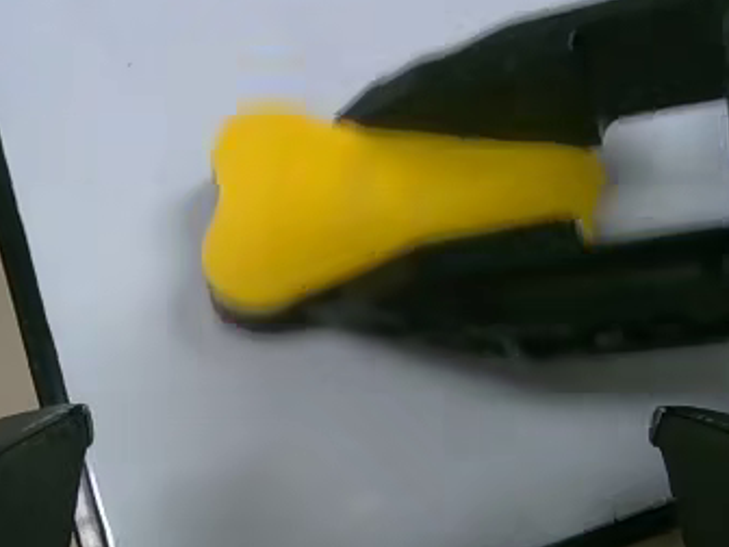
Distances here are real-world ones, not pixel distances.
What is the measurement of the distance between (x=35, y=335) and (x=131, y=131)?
4.5 cm

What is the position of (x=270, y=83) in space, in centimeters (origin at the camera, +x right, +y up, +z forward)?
(-1.9, 3.8, 17.8)

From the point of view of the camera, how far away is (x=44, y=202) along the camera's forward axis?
0.533 feet

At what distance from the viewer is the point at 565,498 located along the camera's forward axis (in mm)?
152

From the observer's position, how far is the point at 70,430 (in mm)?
96

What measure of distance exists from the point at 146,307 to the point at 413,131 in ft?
0.19

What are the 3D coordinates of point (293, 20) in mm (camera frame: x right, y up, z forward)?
(-15, 53, 184)

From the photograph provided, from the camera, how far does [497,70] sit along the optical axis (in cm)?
13.8

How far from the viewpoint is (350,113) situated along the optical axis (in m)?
0.15

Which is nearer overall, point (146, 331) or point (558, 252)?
point (558, 252)

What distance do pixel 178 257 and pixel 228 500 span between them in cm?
4.7

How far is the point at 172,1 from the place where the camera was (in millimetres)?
182

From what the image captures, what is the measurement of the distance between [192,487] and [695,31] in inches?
4.28

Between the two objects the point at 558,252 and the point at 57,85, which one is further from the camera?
the point at 57,85

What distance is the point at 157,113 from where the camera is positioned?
172 mm

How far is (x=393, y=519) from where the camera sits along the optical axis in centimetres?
14.7

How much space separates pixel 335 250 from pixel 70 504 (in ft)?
0.20

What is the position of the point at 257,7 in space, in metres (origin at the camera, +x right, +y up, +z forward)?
(-0.023, 0.055, 0.184)

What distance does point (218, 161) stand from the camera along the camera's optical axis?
0.14m

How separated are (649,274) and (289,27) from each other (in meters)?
0.10

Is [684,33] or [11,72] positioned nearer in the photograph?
[684,33]
